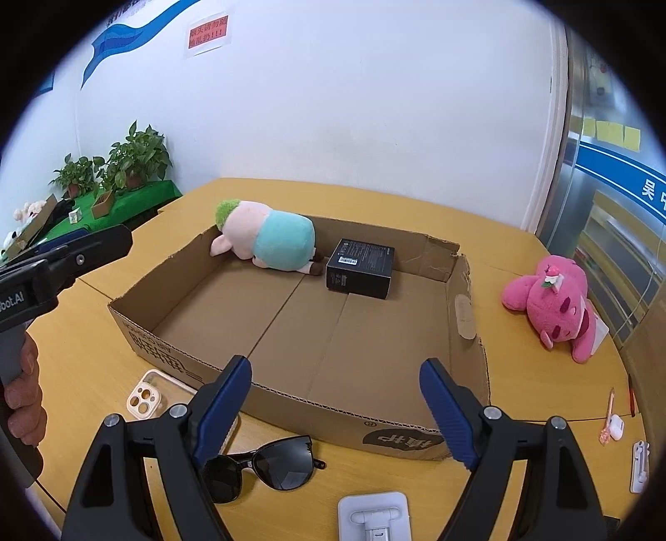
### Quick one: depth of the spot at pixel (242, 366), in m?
0.100 m

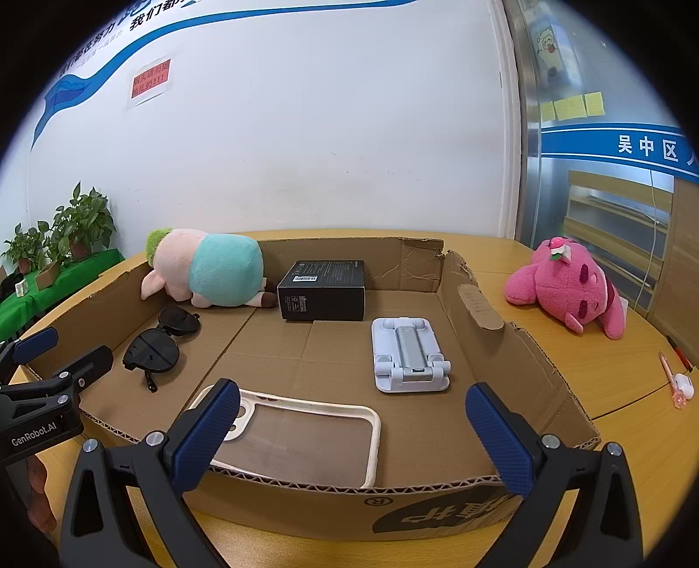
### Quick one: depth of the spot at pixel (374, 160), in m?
0.778 m

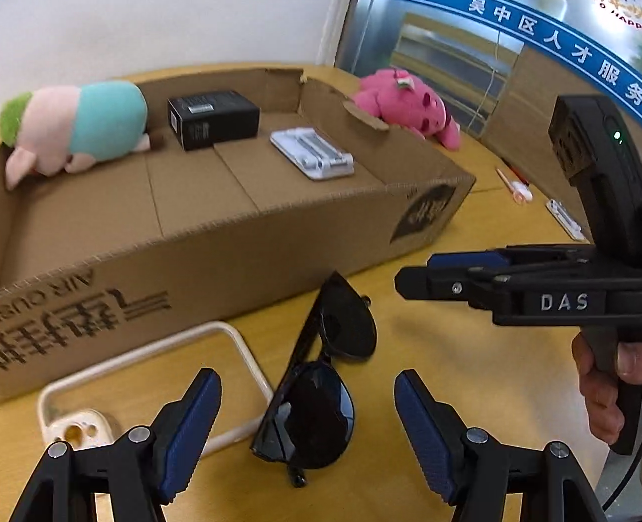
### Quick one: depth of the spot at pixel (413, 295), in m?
0.160 m

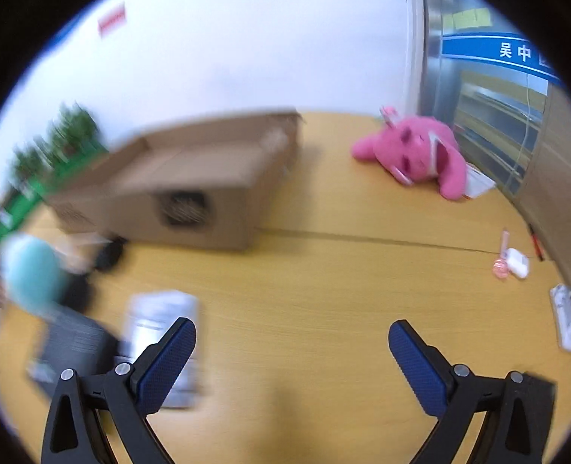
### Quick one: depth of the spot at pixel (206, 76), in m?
0.839 m

